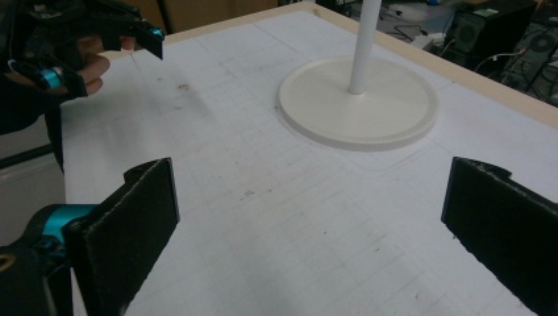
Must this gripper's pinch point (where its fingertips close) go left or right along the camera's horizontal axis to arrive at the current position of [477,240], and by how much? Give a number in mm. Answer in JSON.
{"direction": "right", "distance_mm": 46}

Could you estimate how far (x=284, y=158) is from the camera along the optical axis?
1.025ft

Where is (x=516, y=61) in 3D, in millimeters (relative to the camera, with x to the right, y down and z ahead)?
(1128, -457, 1346)

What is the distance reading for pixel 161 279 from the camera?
0.22 metres

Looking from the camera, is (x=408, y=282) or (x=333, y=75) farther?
(x=333, y=75)

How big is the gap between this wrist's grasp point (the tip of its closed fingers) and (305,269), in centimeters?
13.9

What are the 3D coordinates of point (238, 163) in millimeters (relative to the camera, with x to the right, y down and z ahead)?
(-43, 7, 311)

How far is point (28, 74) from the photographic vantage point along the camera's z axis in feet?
0.78

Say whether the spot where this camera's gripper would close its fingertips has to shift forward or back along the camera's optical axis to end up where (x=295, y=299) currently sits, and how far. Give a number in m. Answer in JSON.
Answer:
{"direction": "forward", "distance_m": 0.096}

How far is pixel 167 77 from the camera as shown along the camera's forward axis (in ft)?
1.50

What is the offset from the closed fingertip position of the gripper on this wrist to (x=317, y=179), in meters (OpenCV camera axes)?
(0.031, 0.016, 0.176)

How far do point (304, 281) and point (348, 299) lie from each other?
0.03 meters

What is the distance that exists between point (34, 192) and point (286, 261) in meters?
1.42

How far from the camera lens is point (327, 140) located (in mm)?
320

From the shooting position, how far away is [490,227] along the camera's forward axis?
0.07m

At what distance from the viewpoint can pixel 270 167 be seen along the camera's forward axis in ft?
1.00

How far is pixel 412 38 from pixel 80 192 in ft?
6.96

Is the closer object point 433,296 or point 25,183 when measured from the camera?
point 433,296

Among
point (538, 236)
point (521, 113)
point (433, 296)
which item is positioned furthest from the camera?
point (521, 113)

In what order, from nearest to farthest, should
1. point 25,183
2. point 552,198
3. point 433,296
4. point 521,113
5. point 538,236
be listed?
1. point 538,236
2. point 433,296
3. point 552,198
4. point 521,113
5. point 25,183

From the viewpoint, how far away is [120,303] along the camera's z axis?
0.06m

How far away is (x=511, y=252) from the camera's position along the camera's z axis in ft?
0.23

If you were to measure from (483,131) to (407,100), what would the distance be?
90mm

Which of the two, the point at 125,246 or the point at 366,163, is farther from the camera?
the point at 366,163

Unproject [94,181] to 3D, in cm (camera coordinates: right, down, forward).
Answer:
(-19.8, 2.5, 30.5)

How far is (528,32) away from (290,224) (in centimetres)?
163.1

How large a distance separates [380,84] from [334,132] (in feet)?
0.40
